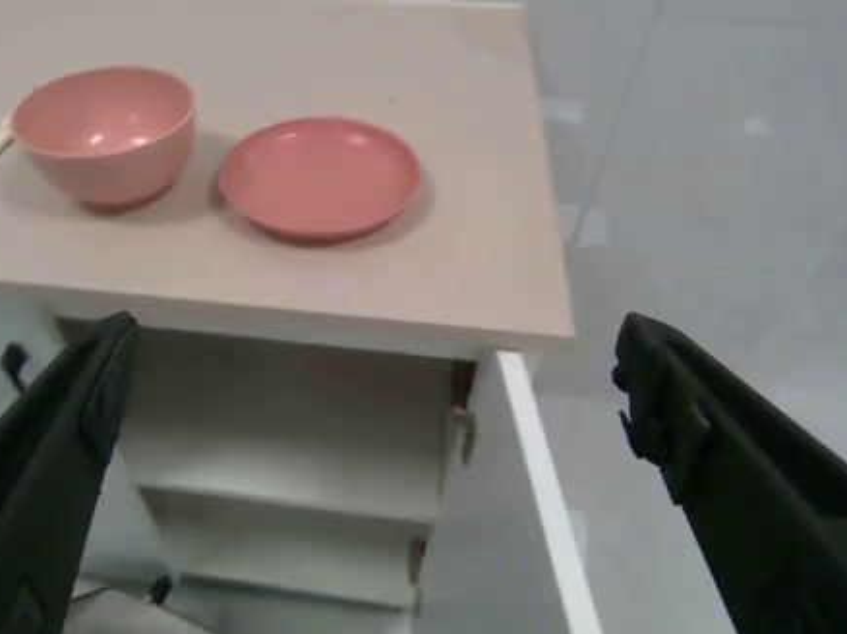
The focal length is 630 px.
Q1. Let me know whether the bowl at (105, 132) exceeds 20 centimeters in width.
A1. no

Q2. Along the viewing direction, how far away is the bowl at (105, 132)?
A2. 55.1 centimeters

